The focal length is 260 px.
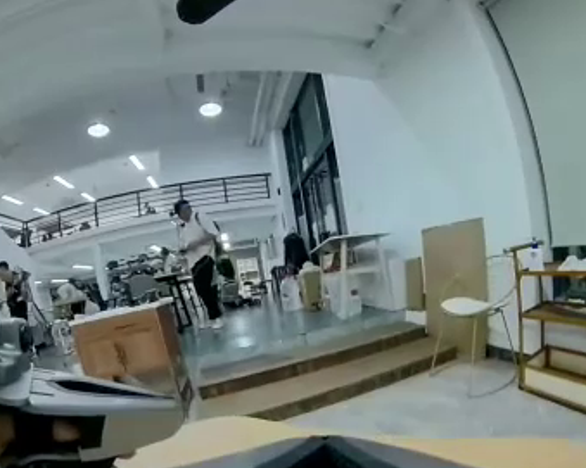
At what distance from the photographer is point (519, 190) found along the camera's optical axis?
4.067 ft

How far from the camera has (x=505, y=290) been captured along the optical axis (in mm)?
1315

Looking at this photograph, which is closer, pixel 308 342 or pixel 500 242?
pixel 500 242

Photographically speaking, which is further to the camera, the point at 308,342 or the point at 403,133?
the point at 403,133

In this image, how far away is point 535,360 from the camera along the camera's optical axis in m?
0.943

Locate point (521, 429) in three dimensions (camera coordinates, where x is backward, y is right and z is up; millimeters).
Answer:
(-638, 976, -772)

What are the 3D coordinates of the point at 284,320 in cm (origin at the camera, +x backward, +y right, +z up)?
(-274.9, -10.8, -94.1)

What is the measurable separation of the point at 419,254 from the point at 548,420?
1.662 meters

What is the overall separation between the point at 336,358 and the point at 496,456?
1512 millimetres

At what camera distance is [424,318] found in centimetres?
200.1

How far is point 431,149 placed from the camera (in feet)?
6.431

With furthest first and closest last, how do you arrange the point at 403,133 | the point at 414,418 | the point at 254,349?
the point at 403,133 > the point at 254,349 > the point at 414,418

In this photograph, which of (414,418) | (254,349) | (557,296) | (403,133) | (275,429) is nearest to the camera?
(275,429)

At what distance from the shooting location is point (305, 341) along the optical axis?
77.73 inches

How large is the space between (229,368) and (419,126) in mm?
2462

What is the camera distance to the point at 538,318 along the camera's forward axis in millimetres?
876

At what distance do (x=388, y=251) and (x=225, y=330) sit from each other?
199.4 centimetres

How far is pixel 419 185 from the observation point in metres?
2.132

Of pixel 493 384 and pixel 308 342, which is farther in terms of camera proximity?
pixel 308 342

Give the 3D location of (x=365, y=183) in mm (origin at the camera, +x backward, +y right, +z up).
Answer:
(-3006, 825, 602)

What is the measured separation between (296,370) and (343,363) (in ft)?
1.142

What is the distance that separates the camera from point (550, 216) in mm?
1184

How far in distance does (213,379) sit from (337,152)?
3205 mm
